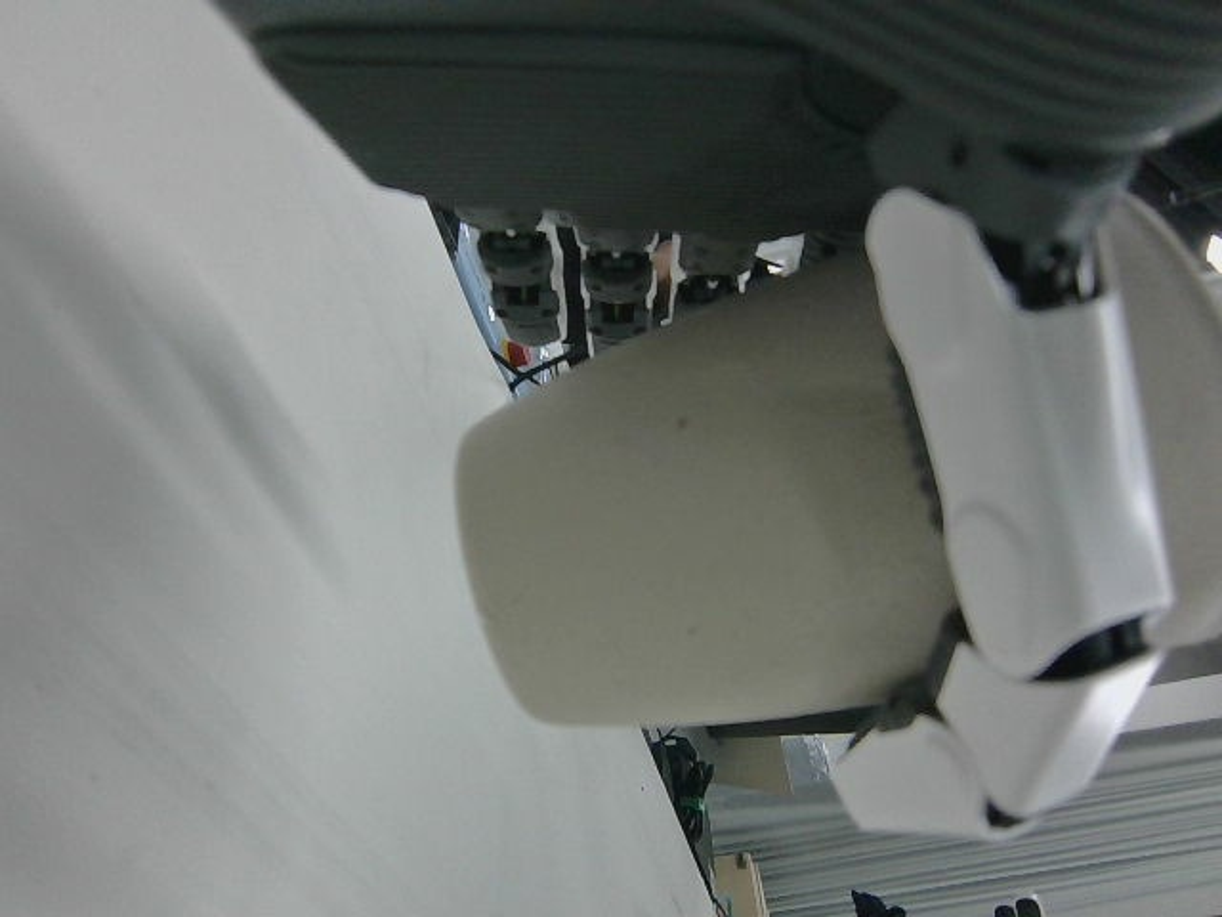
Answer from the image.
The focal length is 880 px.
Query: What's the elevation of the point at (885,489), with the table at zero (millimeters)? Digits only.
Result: 168
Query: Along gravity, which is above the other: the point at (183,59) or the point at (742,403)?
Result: point at (742,403)
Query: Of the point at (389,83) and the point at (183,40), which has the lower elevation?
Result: point at (183,40)
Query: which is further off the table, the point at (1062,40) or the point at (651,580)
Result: point at (1062,40)
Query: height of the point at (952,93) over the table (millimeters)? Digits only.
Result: 172
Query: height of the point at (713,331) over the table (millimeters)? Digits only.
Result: 152
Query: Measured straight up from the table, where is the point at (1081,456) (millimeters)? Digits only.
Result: 180
